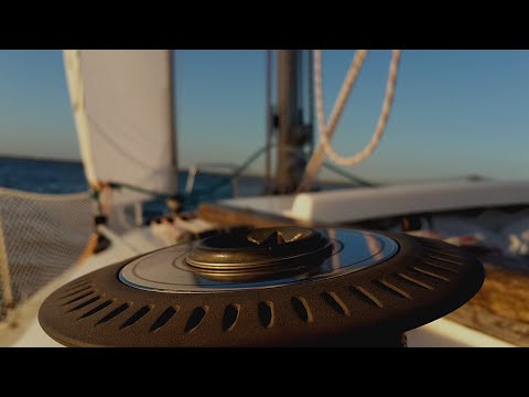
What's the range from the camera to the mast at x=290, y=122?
2.9 m
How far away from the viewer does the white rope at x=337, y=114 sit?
1.9 m
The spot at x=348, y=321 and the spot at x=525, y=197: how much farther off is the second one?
1.5 m
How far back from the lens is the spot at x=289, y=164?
2.9 m
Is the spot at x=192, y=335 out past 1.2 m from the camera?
Nope
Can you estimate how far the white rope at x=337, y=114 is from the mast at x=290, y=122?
0.9 m
